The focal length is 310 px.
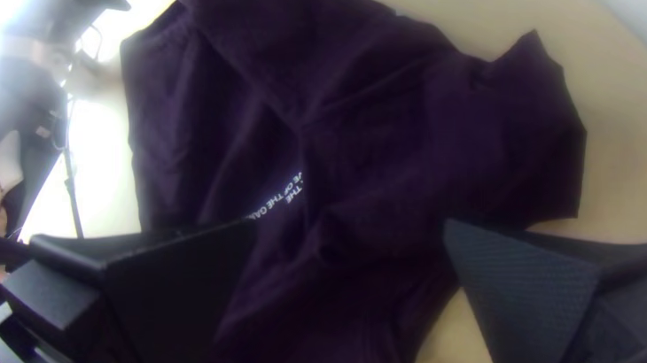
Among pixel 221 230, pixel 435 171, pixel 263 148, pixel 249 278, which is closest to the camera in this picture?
pixel 221 230

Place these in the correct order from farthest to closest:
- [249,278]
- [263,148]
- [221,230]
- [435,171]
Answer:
[263,148]
[249,278]
[435,171]
[221,230]

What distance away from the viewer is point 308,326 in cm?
21.2

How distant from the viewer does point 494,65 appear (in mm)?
185

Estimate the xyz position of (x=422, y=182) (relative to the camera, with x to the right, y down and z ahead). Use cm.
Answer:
(6.3, 0.1, 18.8)

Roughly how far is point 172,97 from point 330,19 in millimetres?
207

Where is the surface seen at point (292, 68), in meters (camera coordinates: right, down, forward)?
(-0.031, -0.109, 0.282)

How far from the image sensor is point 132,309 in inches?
2.00

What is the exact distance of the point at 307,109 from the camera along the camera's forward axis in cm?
24.3

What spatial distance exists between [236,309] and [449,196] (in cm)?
17.4

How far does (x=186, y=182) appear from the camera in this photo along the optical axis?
0.27 meters

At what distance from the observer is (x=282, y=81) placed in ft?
0.91

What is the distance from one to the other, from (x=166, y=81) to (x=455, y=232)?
0.38 m

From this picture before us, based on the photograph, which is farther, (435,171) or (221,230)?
(435,171)

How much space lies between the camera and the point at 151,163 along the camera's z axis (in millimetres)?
296

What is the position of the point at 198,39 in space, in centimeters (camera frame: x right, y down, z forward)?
(-15.8, -16.9, 32.2)

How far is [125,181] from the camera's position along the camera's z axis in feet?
1.08

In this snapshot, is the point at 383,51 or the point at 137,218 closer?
the point at 383,51

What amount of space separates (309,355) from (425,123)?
19.8 cm

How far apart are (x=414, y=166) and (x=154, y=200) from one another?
0.24 metres

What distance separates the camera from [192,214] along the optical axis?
0.861ft

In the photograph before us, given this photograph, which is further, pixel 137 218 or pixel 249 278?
pixel 137 218

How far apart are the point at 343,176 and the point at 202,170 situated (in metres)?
0.14
